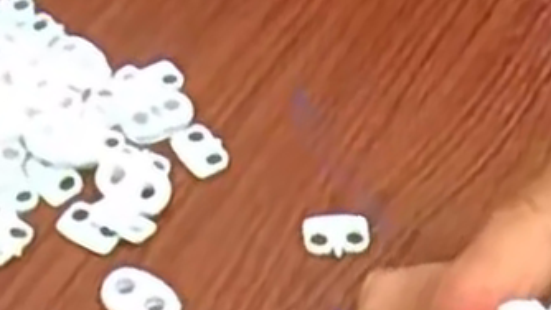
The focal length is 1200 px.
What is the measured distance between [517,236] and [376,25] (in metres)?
0.185

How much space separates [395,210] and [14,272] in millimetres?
111

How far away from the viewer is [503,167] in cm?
36.4

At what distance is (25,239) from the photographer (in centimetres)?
33.8

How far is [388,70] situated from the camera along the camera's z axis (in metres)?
0.389

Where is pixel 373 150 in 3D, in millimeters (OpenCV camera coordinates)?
(30, -1, 365)

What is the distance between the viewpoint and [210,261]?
33.9cm

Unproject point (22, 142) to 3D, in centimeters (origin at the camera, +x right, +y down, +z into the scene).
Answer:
(-7.4, -0.4, 35.1)

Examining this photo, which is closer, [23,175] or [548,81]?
[23,175]

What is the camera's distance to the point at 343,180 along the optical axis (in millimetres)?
357

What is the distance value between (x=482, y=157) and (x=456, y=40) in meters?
0.051

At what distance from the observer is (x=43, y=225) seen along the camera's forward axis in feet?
1.126

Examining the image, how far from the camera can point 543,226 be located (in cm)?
23.1

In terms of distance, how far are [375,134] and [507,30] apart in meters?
0.068

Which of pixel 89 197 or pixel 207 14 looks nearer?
pixel 89 197

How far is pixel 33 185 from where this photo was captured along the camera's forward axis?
350 mm

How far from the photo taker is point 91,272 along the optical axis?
1.097ft

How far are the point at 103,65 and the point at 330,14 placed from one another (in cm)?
7.9

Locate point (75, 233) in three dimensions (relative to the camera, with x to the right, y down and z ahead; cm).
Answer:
(-5.7, 2.2, 34.1)

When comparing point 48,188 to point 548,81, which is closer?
point 48,188

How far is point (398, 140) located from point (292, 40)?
53mm
